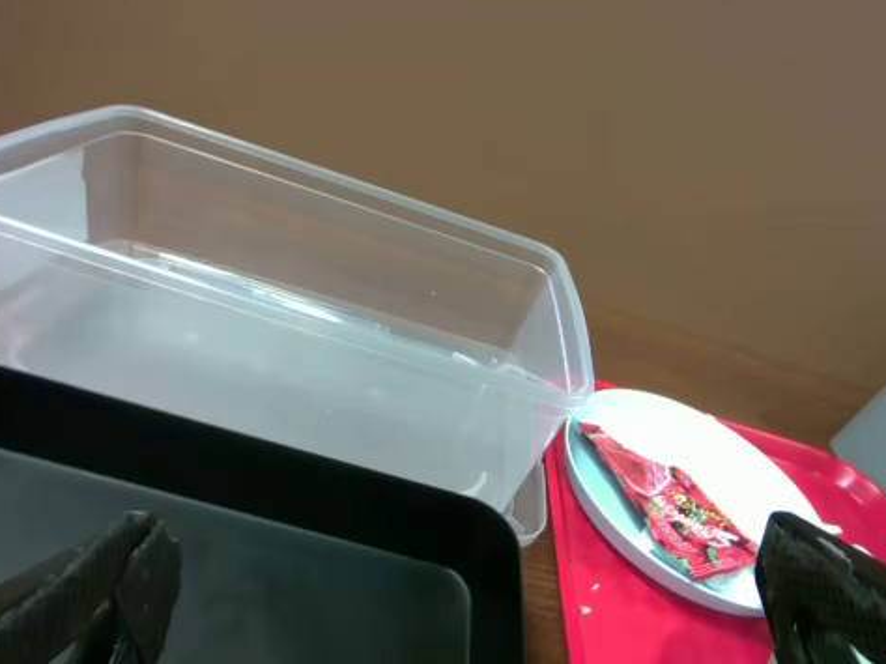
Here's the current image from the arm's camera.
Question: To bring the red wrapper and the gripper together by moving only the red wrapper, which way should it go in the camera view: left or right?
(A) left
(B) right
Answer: (A) left

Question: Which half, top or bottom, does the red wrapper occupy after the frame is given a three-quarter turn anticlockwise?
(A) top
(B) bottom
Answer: (B) bottom

